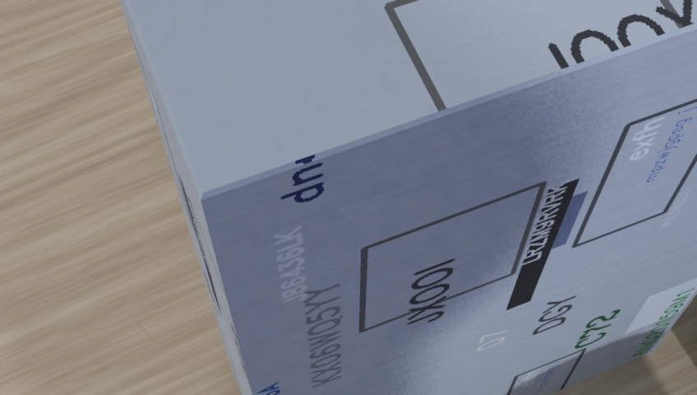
sensor-to-surface at x=654, y=330 distance (centimetres): 38.2
Euclidean the surface at x=634, y=290–the surface at x=380, y=364 (centimetres): 9.0
camera-to-surface at x=690, y=280 distance (centimetres): 34.1
farther target (the surface at x=438, y=141, the surface at x=634, y=290): surface at x=634, y=290
estimated depth of the surface at x=689, y=202 (centimetres): 27.4
depth reading for the surface at x=380, y=364 (centimetres): 28.9
